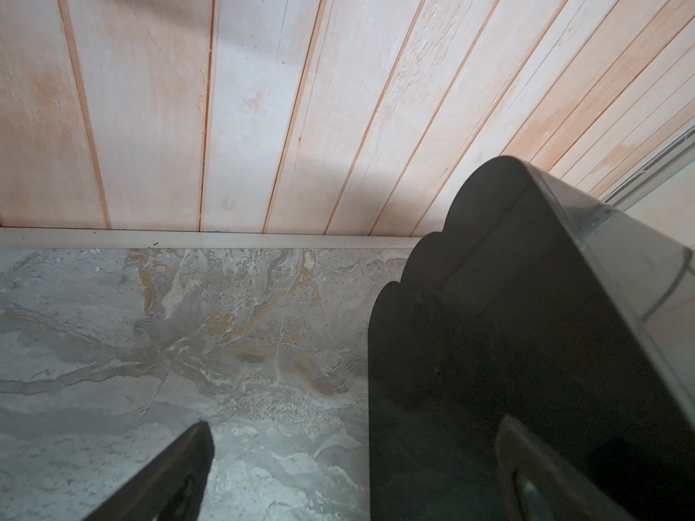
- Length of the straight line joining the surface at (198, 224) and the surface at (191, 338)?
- 12.1 cm
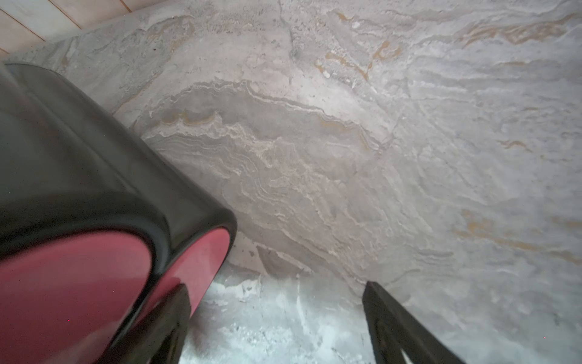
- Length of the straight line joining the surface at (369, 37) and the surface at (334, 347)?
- 19.6 cm
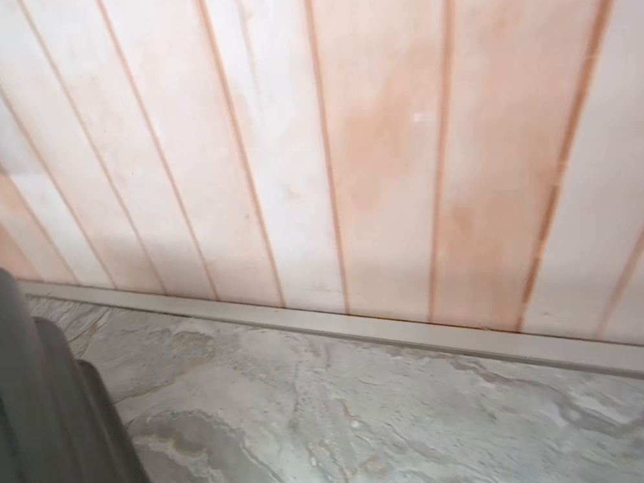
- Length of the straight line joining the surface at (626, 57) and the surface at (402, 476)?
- 25.5 cm
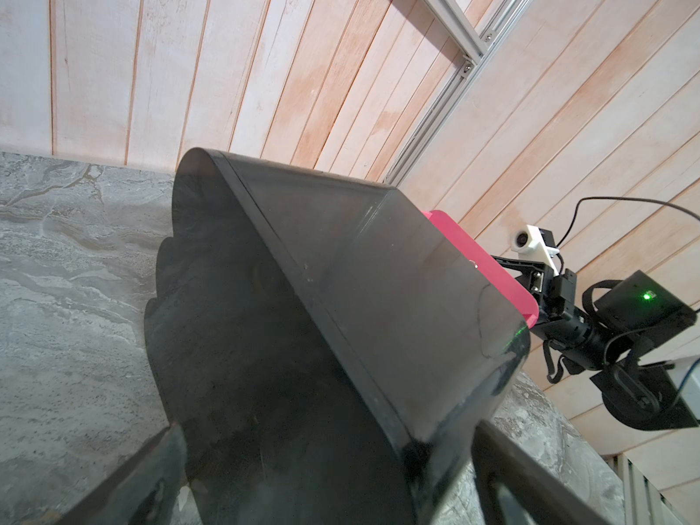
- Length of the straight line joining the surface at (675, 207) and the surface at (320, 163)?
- 62.4 cm
